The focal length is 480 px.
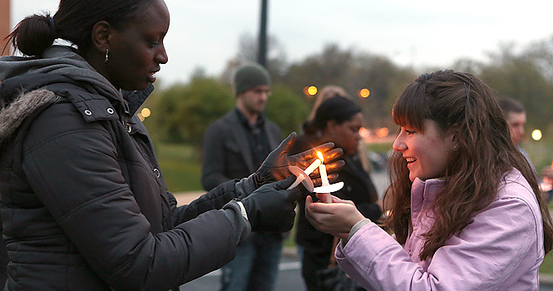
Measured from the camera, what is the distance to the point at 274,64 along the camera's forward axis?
16.0m

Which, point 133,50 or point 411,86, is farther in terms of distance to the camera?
point 411,86

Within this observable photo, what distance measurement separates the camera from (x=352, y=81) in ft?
60.5

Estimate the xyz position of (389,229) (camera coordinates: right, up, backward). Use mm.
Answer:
(537, -401, -2299)

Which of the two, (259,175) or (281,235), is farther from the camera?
(281,235)

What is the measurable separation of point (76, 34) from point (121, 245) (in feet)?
2.31

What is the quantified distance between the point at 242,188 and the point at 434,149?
2.60ft

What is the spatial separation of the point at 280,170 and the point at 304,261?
1709 mm

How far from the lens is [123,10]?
1513mm

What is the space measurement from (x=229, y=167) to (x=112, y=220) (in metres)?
2.85

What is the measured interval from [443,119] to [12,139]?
56.1 inches

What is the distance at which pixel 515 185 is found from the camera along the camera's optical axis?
1.67 meters

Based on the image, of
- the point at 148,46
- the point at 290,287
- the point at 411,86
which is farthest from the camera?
the point at 290,287

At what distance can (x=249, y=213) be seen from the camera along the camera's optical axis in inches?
64.4

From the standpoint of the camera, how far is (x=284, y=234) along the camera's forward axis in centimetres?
439

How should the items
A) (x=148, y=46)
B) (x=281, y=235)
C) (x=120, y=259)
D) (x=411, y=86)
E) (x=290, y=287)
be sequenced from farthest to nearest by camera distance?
(x=290, y=287) → (x=281, y=235) → (x=411, y=86) → (x=148, y=46) → (x=120, y=259)

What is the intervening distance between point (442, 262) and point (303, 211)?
1859mm

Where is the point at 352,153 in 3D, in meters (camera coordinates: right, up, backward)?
(0.59, -0.06, -3.76)

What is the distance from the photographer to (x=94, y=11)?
1.51 meters

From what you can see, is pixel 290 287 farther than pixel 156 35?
Yes

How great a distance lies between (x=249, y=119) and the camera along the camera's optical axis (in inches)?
174

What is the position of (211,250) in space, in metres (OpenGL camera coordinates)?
(-0.20, -0.32, -1.47)

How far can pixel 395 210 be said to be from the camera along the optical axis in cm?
221
